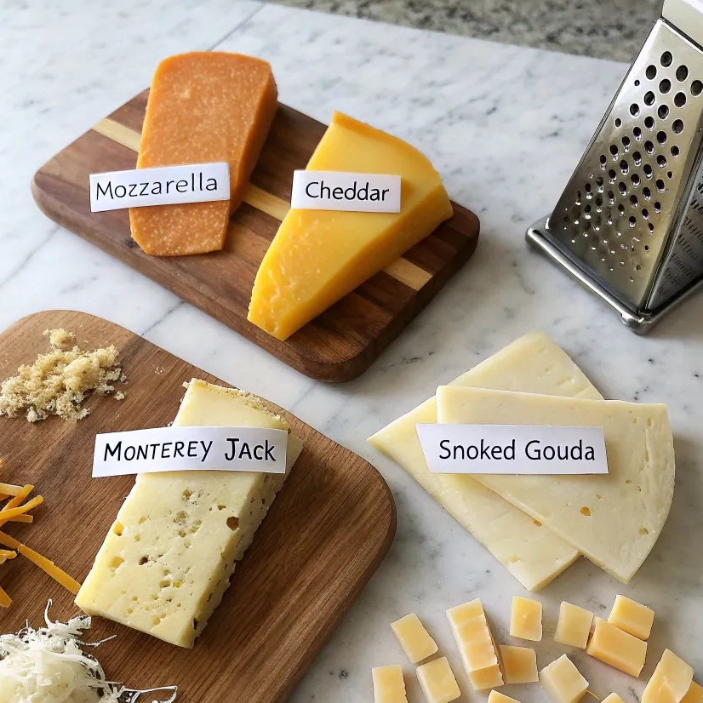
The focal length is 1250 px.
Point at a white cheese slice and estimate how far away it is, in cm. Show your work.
Pixel: (185, 531)
Endpoints: (130, 625), (258, 400)
Span in pixels = sqrt((258 - 130)^2 + (625 - 400)^2) = 259 px
Physical span: about 9.8 cm
Depth = focal length * physical span / span in pixels = 1250 * 9.8 / 259 = 47.3 cm
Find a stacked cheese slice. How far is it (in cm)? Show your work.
Pixel: (545, 500)
Endpoints: (425, 403), (660, 527)
Span in pixels = sqrt((660 - 425)^2 + (527 - 403)^2) = 266 px
Physical span: about 10.7 cm
Depth = focal length * physical span / span in pixels = 1250 * 10.7 / 266 = 50.3 cm
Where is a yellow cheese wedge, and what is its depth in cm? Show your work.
Pixel: (345, 235)
Endpoints: (261, 326), (414, 148)
Span in pixels = sqrt((414 - 261)^2 + (326 - 148)^2) = 235 px
Physical span: about 10.2 cm
Depth = focal length * physical span / span in pixels = 1250 * 10.2 / 235 = 54.3 cm
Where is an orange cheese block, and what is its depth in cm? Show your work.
Pixel: (202, 134)
Endpoints: (168, 255), (226, 53)
Span in pixels = sqrt((226 - 168)^2 + (255 - 53)^2) = 210 px
Physical span: about 9.8 cm
Depth = focal length * physical span / span in pixels = 1250 * 9.8 / 210 = 58.3 cm
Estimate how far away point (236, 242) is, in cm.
56.6
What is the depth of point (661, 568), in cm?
50.1
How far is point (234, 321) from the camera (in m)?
0.553
